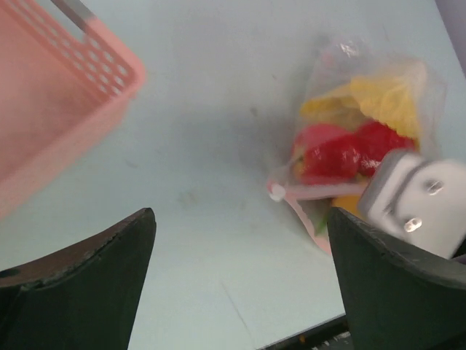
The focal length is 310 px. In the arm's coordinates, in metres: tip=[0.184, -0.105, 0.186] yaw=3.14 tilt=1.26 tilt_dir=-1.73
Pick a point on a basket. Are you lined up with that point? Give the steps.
Basket: at (38, 87)
Going straight down, the gripper lands at: (162, 251)
Error right in the image ≈ -0.128 m
Error up in the image ≈ 0.141 m
Image right, in the arm's axes = (cos(yaw), sin(yaw)) = (cos(3.14), sin(3.14)) = (-1.000, 0.002)
Image up, in the arm's axes = (-sin(yaw), cos(yaw)) = (-0.002, -1.000)
Move = error right × image right + error up × image up = -0.128 × (-1.000, 0.002) + 0.141 × (-0.002, -1.000) = (0.128, -0.141) m
Target = tip + move = (0.184, -0.105) + (0.128, -0.141) = (0.312, -0.246) m
Distance to move = √(0.128² + (-0.141)²) = 0.190 m
Lined up (within 0.02 m)? 0.190 ≥ 0.02, so no
